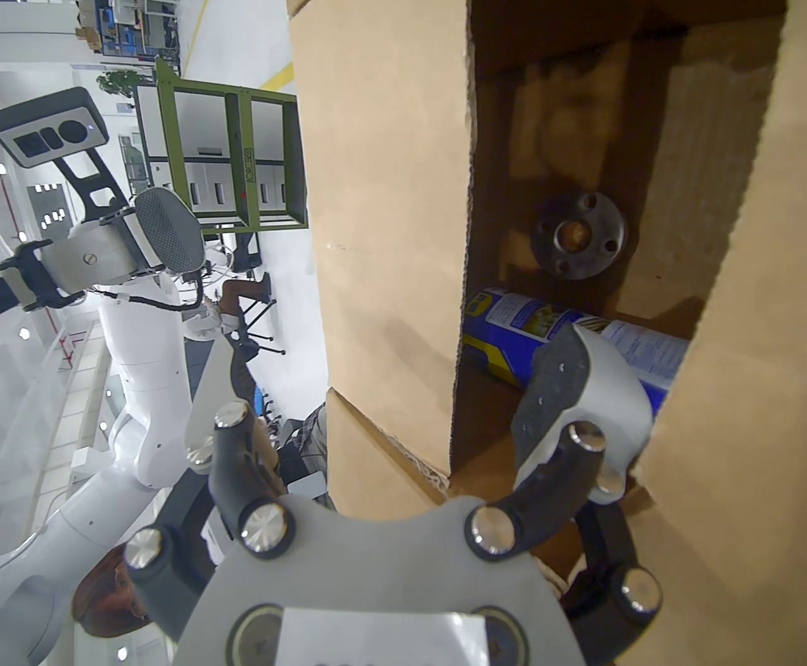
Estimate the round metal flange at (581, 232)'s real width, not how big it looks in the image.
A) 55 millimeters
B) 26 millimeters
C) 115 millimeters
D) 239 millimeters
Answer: A
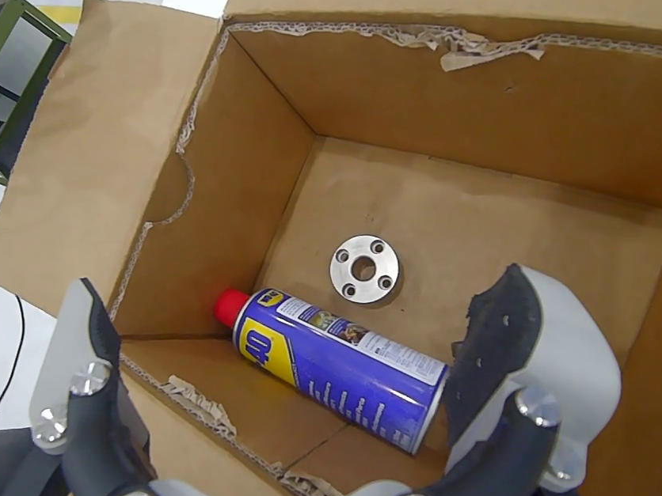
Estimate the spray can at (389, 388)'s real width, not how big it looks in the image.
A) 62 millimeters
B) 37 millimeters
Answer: A
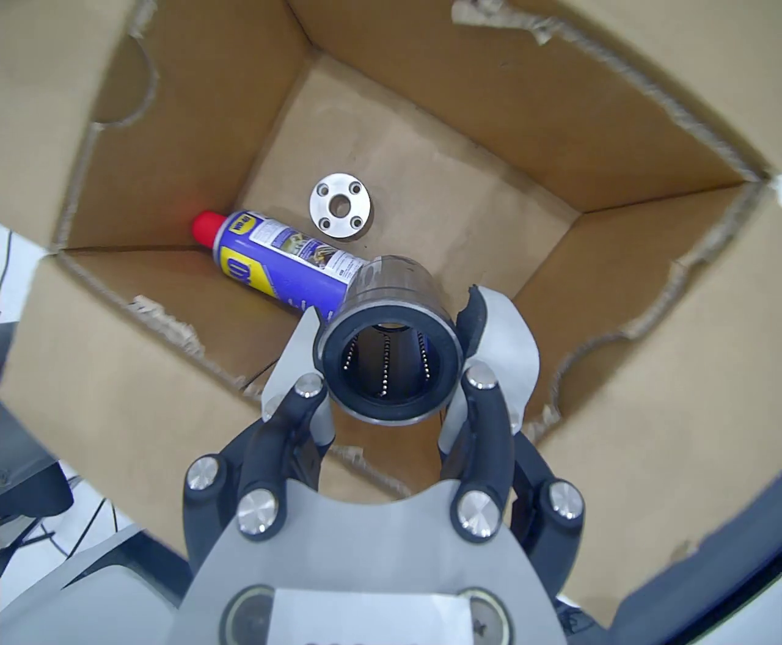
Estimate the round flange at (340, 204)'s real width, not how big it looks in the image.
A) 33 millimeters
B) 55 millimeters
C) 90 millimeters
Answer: B
